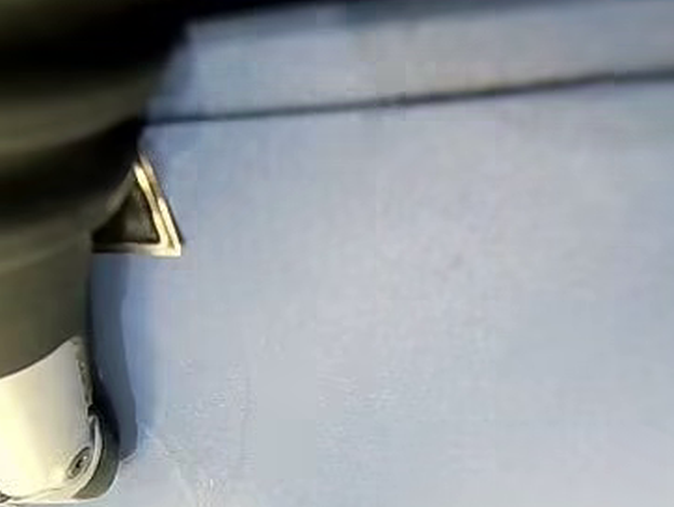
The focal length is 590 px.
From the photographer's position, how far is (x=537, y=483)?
0.08 metres

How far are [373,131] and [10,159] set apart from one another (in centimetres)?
3.9

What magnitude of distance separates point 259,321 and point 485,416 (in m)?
0.03

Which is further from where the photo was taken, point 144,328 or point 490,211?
point 144,328

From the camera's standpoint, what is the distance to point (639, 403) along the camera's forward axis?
0.245 feet

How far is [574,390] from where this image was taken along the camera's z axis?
3.02 inches

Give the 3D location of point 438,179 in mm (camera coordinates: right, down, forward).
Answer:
(11, -8, 70)

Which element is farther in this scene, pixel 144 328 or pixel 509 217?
pixel 144 328

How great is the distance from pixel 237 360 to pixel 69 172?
3.8 centimetres

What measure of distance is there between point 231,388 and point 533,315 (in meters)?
0.04

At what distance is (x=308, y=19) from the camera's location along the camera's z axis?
6.5 centimetres

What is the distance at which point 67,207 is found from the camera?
6.3 centimetres

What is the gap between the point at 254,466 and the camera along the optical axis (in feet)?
0.31

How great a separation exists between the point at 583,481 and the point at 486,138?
4.6cm

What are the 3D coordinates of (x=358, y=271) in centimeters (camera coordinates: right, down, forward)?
(0.2, 0.2, 7.6)

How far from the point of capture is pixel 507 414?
80mm

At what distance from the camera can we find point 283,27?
6.5 centimetres

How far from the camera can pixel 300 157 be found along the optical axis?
71 mm

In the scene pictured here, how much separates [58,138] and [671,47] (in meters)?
0.06

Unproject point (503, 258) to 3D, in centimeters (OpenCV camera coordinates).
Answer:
(1.9, 0.1, 7.2)
